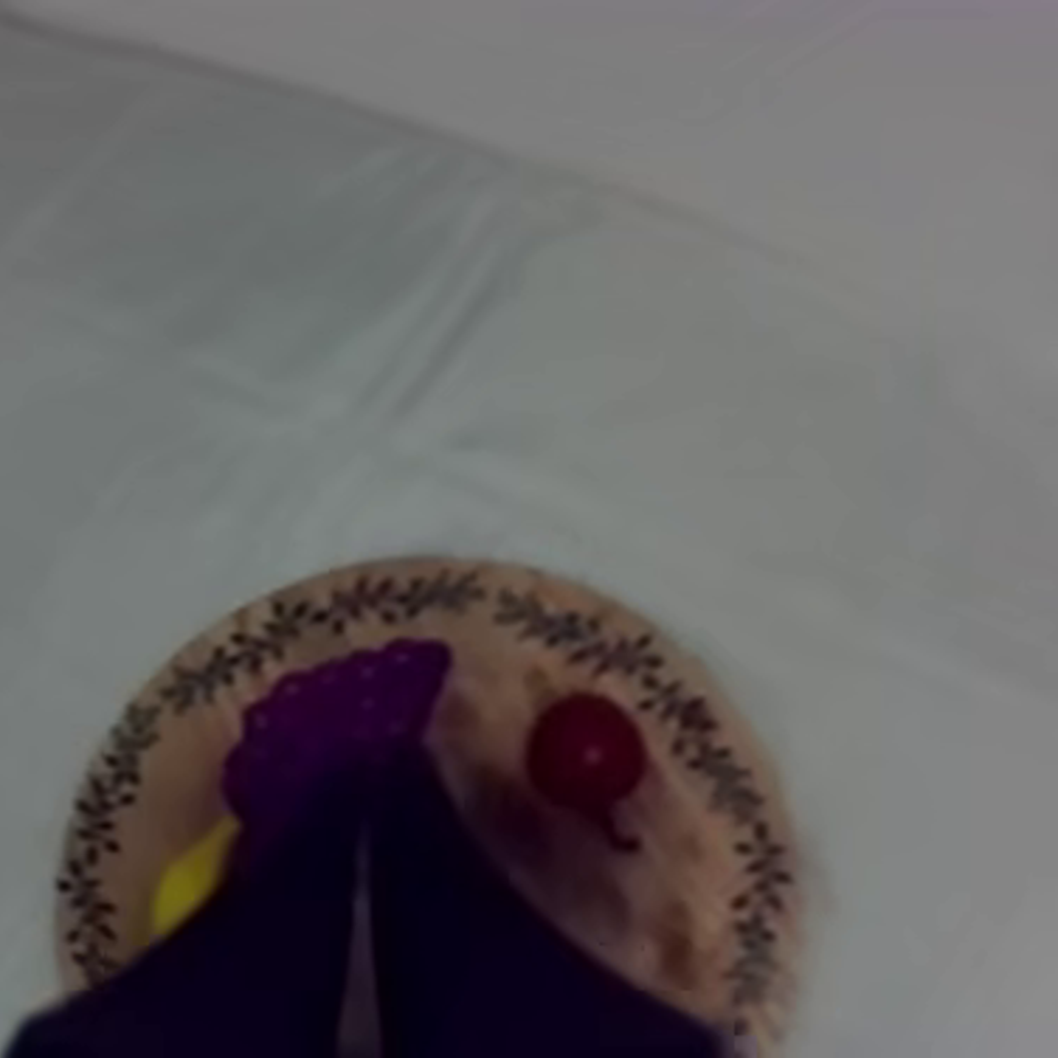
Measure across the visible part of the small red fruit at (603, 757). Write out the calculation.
Physical size ≈ 4.0 cm
Edge pixels: (569, 807), (629, 721)
Size in pixels = √((629 − 569)² + (807 − 721)²) = 105 px
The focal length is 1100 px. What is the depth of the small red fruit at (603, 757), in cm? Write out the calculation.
Distance from the camera = focal length × physical size ÷ size in pixels = 1100 × 4.0 ÷ 105 = 41.9 cm
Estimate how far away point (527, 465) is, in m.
0.521
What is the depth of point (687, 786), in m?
0.433
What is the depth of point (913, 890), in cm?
41.1
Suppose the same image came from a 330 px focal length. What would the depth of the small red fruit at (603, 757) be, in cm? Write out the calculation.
Distance from the camera = focal length × physical size ÷ size in pixels = 330 × 4.0 ÷ 105 = 12.6 cm
